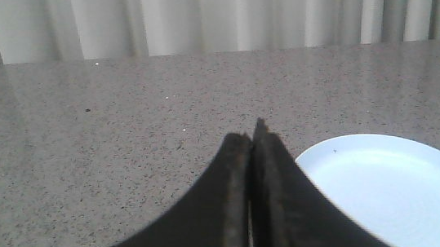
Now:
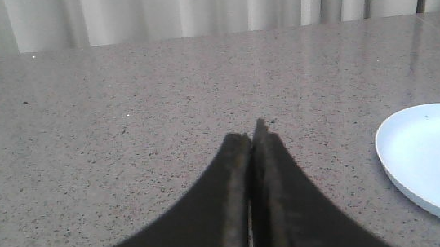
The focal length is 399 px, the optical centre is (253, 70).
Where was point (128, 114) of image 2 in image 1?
[184, 129]
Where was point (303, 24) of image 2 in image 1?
[363, 42]
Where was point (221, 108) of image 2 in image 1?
[276, 128]
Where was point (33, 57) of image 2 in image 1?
[97, 64]
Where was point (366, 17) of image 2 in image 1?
[431, 38]
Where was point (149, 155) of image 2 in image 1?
hidden
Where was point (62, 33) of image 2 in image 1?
[124, 42]
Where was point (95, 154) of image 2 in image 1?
[152, 168]
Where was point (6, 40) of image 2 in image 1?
[73, 46]
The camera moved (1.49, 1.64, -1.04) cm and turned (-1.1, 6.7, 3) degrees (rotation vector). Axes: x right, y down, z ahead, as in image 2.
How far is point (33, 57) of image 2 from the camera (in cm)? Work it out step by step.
Match in image 1: (97, 64)
Lens distortion: small
Corrected for the turn = (97, 64) rotated by (1.1, -6.7, -3) degrees = (40, 66)
Disparity in y = 66 - 57 = 9 px, too small to triangulate
Depth ≈ 73.9 cm
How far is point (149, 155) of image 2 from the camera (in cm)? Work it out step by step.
Match in image 1: hidden, so can't triangulate
Depth ≈ 44.6 cm
